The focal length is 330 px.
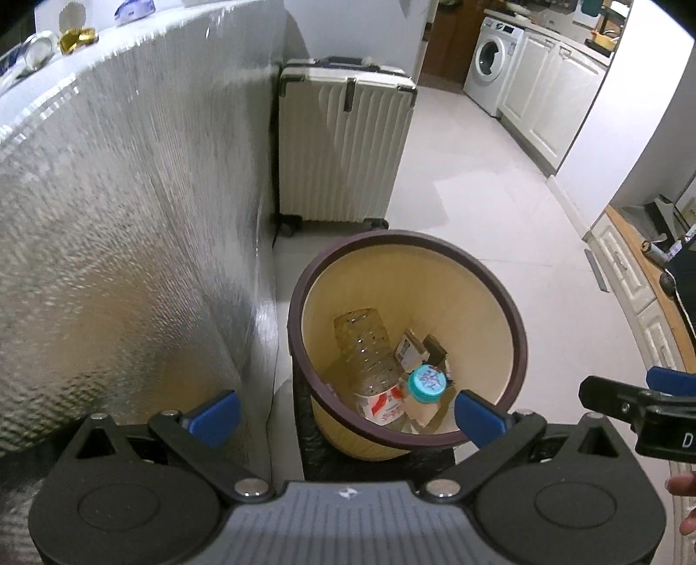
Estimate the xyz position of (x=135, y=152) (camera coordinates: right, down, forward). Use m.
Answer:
(-0.097, -0.076, 0.111)

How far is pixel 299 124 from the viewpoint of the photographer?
2.321ft

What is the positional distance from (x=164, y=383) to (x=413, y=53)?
102.3 centimetres

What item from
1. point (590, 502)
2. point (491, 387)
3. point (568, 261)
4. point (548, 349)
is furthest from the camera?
point (568, 261)

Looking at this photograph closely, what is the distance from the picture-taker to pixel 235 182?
335mm

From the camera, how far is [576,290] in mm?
1096

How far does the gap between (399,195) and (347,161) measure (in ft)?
1.505

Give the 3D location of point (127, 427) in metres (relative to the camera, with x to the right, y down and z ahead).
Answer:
(-0.070, 0.035, 0.082)

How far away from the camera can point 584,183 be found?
1.238m

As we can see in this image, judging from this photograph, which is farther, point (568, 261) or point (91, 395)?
point (568, 261)

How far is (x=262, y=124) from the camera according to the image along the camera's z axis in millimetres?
496

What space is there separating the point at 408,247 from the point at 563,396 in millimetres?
837

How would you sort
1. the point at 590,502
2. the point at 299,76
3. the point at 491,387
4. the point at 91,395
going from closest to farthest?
the point at 590,502 → the point at 91,395 → the point at 491,387 → the point at 299,76

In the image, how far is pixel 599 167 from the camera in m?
1.111

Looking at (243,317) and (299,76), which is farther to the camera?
(299,76)

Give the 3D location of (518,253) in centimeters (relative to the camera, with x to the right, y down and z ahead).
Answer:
(67.9, -25.7, 114.8)

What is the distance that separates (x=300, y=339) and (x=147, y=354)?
0.153 meters

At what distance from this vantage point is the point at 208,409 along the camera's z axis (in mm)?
110

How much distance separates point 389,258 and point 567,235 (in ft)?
4.611

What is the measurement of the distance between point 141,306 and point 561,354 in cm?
114.7

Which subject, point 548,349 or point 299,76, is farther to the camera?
point 548,349

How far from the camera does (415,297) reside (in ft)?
1.414

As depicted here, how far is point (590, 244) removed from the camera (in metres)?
1.264
